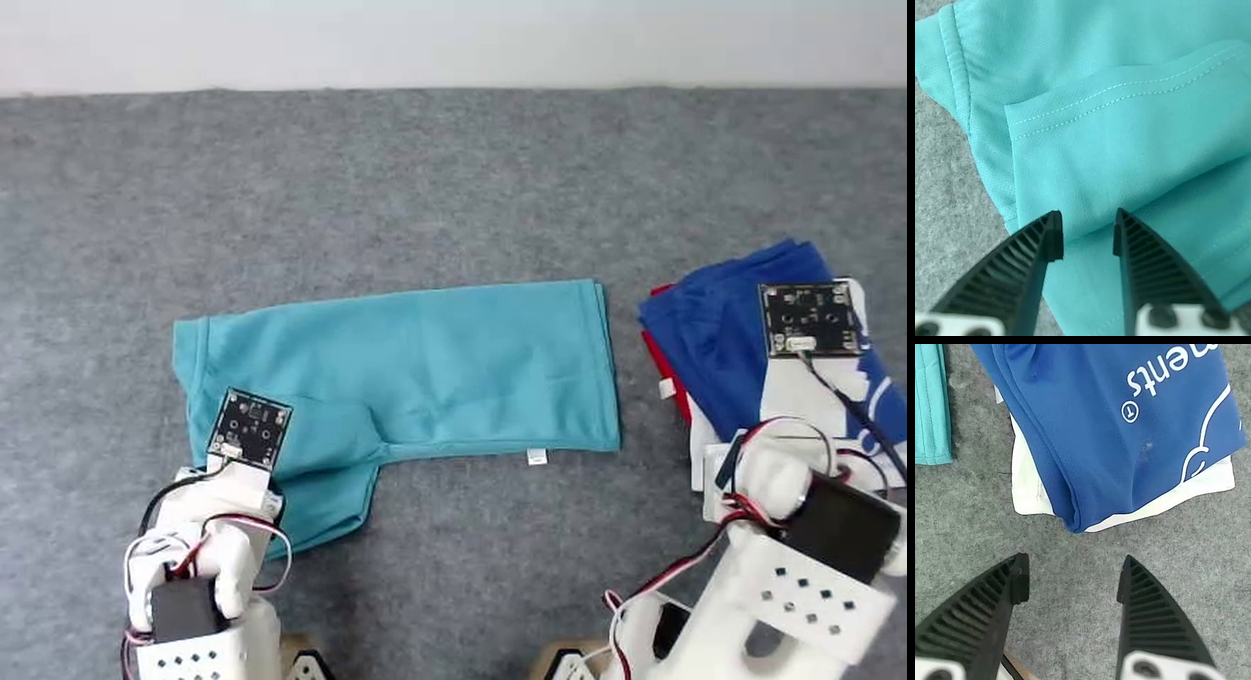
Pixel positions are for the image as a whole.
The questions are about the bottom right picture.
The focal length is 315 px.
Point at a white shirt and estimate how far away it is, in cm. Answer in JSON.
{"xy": [1027, 484], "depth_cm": 20.0}
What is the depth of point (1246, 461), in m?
0.28
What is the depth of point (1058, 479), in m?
0.16
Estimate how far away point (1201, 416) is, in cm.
19.4
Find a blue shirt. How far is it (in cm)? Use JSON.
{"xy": [1100, 428], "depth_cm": 17.4}
